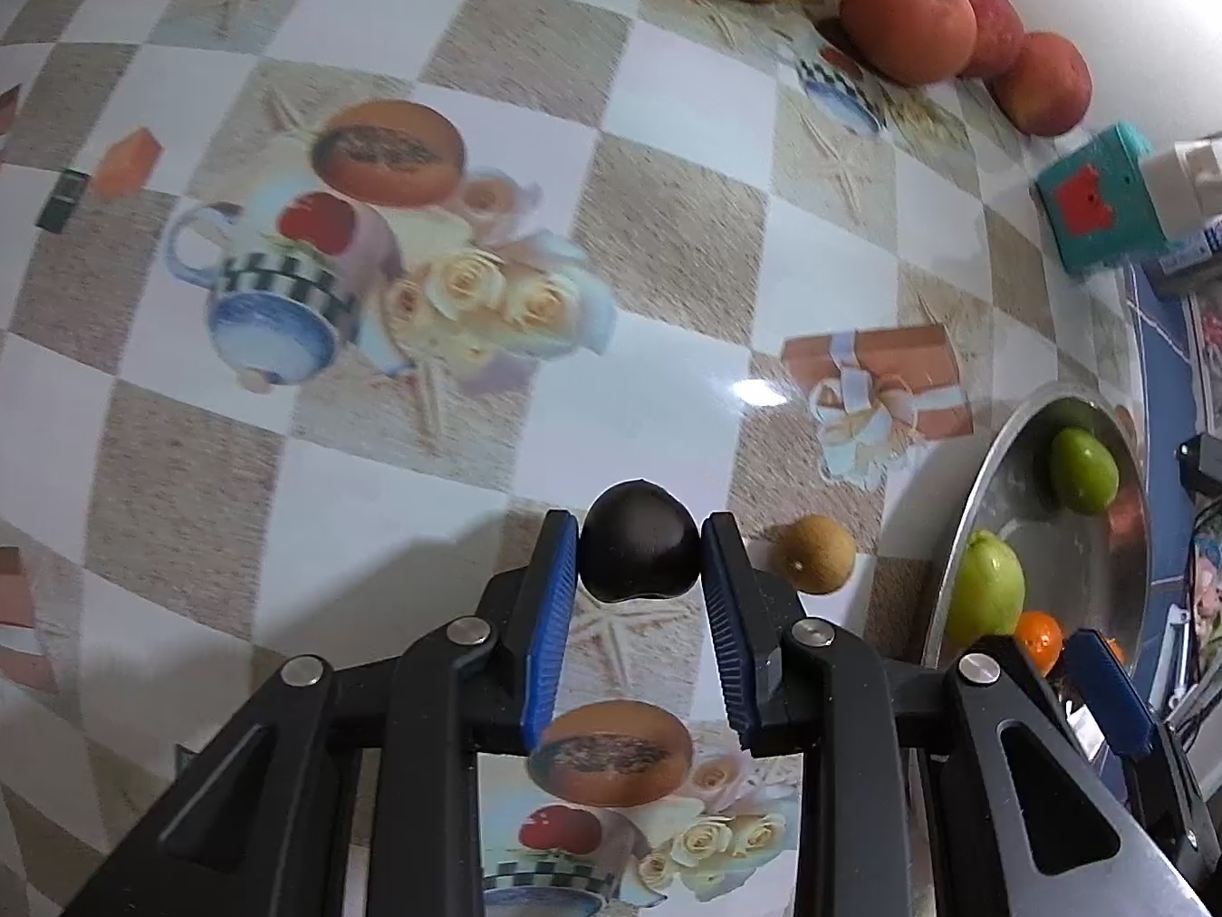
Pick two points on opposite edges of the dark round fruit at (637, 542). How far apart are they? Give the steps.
Actual size ≈ 2.7 cm
Edge pixels: (633, 480), (642, 600)
Size in pixels = sqrt((642 - 633)^2 + (600 - 480)^2) = 120 px
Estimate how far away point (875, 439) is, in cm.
19.2
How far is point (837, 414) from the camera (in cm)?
18.7
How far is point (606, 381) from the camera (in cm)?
16.4
